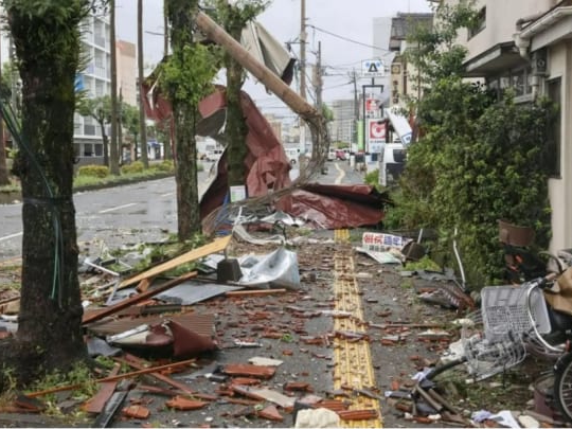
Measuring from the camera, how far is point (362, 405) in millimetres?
5477

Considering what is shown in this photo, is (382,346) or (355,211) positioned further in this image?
(355,211)

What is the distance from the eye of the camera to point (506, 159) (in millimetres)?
8958

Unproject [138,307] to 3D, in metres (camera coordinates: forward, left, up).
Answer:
(8.05, 1.59, -1.00)

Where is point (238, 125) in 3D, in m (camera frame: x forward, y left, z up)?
(18.31, 1.15, 2.18)

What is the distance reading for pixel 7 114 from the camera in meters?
5.72

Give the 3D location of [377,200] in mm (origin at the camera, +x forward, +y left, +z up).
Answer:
(16689, -2049, 308)

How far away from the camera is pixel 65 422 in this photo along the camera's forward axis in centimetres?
510

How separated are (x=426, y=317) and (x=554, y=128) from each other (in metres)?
2.78

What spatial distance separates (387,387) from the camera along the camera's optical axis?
19.3 ft

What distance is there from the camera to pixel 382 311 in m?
8.53

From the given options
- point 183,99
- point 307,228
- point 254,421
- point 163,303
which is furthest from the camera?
point 307,228

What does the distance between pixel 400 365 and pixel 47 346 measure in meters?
2.92

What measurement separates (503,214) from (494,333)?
3429 mm

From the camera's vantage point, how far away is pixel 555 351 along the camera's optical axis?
5420 mm

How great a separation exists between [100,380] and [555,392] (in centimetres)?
332

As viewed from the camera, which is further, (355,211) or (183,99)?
(355,211)

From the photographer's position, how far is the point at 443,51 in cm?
1598

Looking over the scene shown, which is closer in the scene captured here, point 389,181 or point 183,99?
point 183,99

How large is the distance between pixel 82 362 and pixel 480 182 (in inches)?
202

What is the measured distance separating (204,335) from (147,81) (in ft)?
34.1

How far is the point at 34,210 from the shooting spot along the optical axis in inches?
230

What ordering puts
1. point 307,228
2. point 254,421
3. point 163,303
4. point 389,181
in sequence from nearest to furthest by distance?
1. point 254,421
2. point 163,303
3. point 307,228
4. point 389,181
